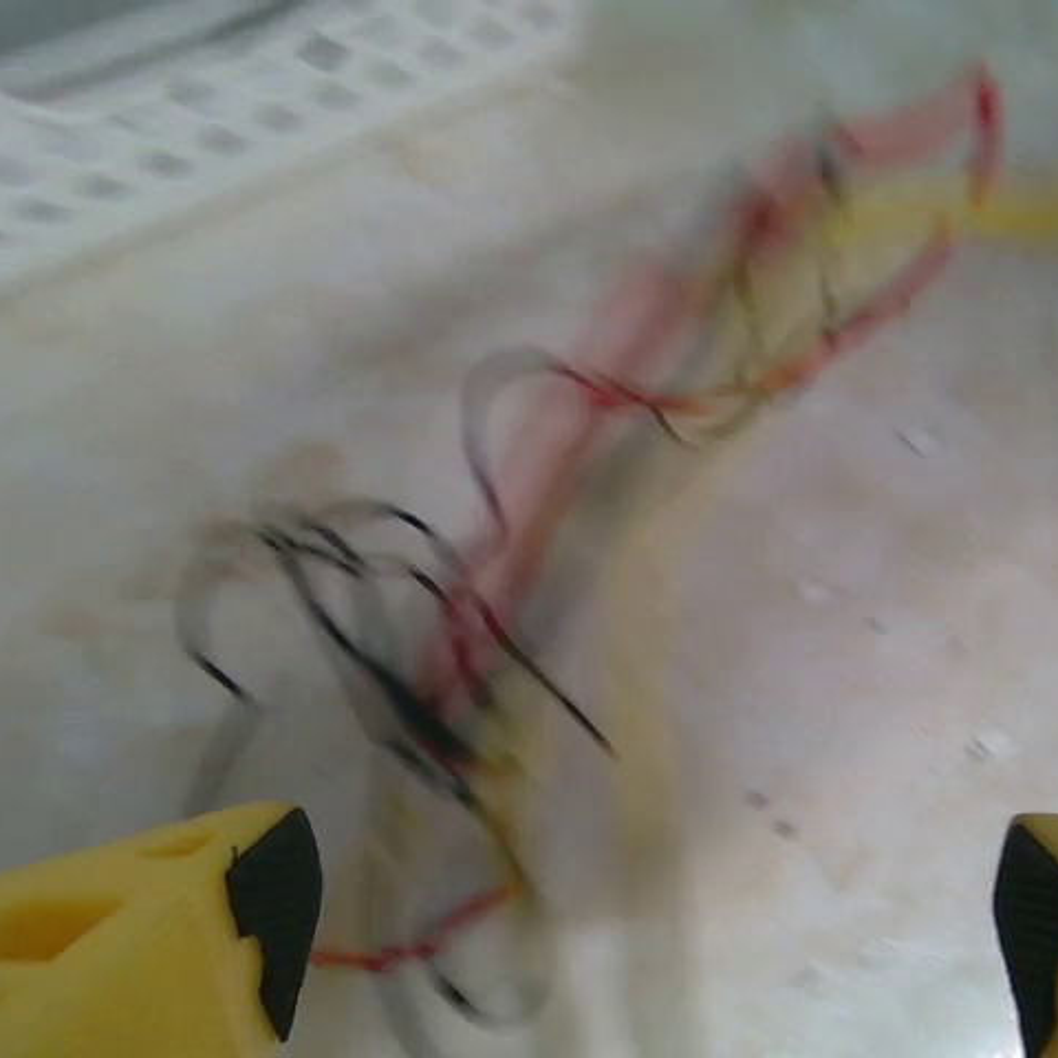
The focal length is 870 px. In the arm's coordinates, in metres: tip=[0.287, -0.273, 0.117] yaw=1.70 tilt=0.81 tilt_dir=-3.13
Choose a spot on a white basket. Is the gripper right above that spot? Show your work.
White basket: at (54, 186)
Going straight down, the gripper lands at: (599, 851)
Offset right in the image ≈ -0.128 m
Offset up in the image ≈ 0.140 m
Image right, in the arm's axes = (cos(yaw), sin(yaw)) = (cos(1.70), sin(1.70)) = (-0.129, 0.992)
Image up, in the arm's axes = (-sin(yaw), cos(yaw)) = (-0.992, -0.129)
Move = offset right × image right + offset up × image up = -0.128 × (-0.129, 0.992) + 0.140 × (-0.992, -0.129) = (-0.122, -0.145) m
Goal = tip + move = (0.287, -0.273) + (-0.122, -0.145) = (0.165, -0.418) m
Length of the move = √((-0.122)² + (-0.145)²) = 0.189 m
Lined up (within 0.02 m)? 0.189 ≥ 0.02, so no
